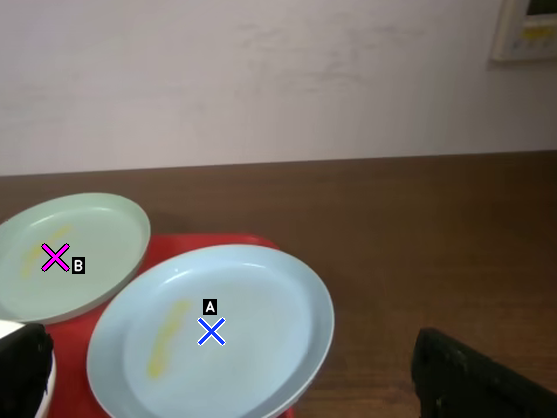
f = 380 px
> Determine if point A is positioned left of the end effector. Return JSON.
{"result": true}
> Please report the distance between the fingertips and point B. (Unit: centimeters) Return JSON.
{"result_cm": 37.1}
